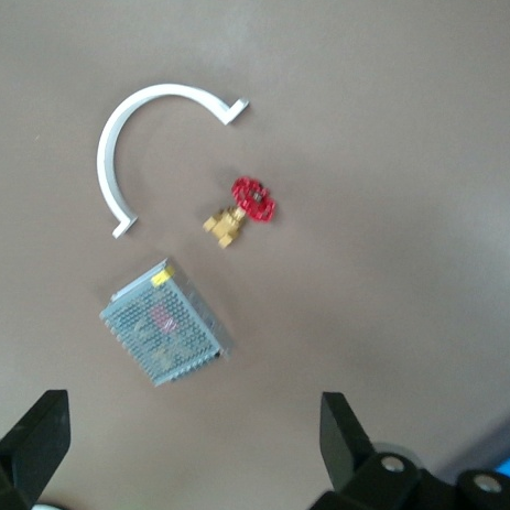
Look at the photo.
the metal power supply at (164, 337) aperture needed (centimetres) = 10.8
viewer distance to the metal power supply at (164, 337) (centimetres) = 48.8
